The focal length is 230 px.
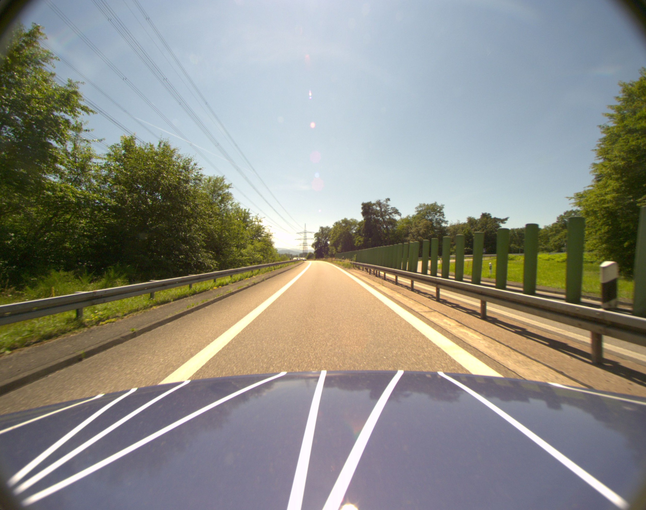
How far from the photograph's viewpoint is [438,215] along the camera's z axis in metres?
68.9

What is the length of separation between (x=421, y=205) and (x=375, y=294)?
229 feet

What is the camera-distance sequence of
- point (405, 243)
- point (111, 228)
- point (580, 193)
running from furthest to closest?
point (405, 243) > point (580, 193) > point (111, 228)

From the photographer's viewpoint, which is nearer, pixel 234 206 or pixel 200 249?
pixel 200 249

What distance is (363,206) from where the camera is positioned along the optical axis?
201ft

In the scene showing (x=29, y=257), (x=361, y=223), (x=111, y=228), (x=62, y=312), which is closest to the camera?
(x=62, y=312)

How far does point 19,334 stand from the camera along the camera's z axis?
13.7ft

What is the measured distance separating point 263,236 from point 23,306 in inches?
1308

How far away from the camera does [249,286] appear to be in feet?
39.2

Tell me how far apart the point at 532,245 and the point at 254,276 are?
14.7 metres

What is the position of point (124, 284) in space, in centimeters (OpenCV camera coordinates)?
(-922, 124, 1047)

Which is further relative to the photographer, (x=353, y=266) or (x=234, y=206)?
(x=353, y=266)

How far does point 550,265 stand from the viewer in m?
27.7

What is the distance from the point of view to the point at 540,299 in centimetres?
921

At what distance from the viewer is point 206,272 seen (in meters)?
17.3

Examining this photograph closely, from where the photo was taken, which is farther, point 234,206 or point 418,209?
point 418,209

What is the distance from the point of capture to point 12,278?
10.4 meters

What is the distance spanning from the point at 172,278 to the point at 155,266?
3.77ft

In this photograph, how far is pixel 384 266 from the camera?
1315cm

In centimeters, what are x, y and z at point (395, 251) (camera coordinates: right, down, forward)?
(351, -29, 1115)

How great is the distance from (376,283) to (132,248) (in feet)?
46.9

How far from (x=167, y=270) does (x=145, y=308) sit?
9.80 meters

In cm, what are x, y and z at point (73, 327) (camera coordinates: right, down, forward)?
(-512, 143, 463)
